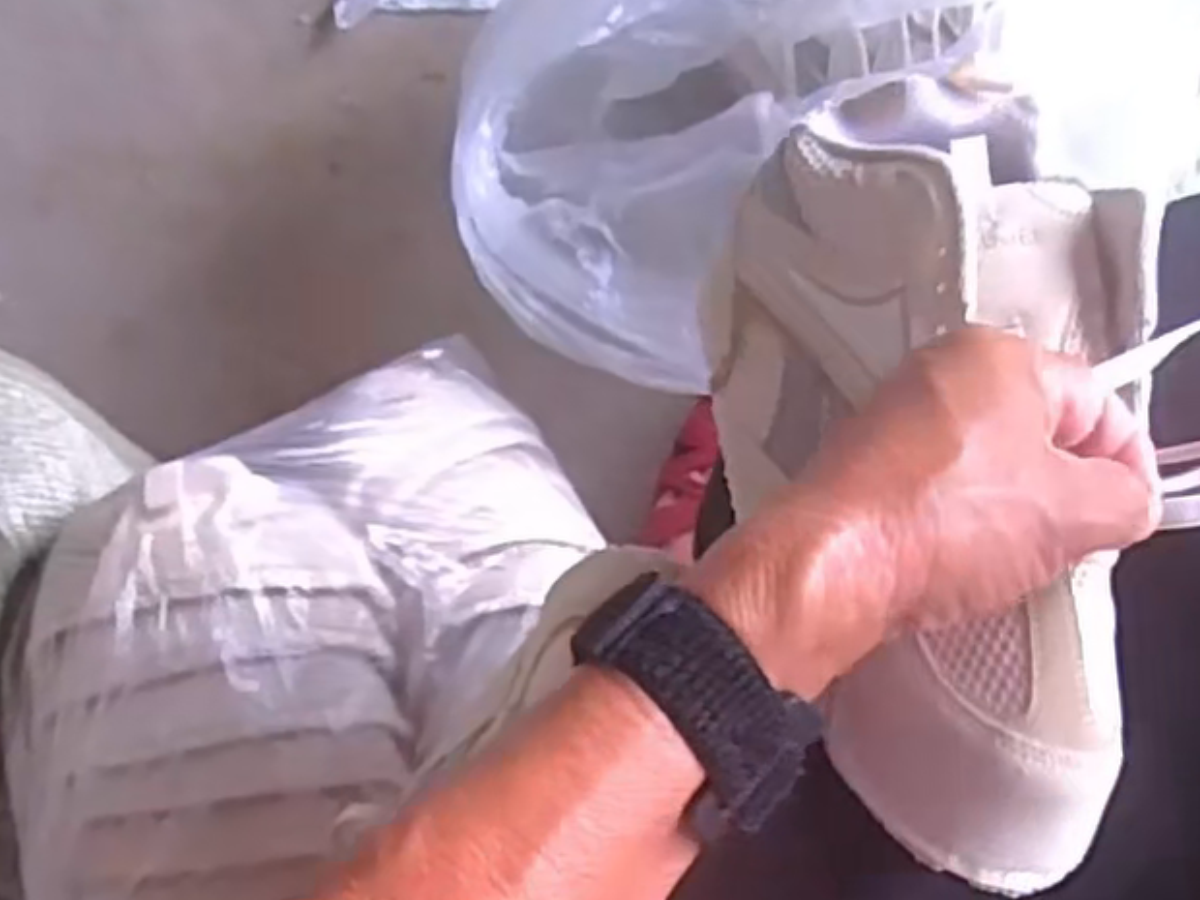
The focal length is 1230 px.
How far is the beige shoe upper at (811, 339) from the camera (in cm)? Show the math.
Edge pixels: (985, 79), (924, 864)
Real size ≈ 22.7 cm
Size in the image = sqrt((985 - 924)^2 + (864 - 79)^2) = 787 px
Depth = focal length * real size / size in the image = 1230 * 22.7 / 787 = 35.5 cm
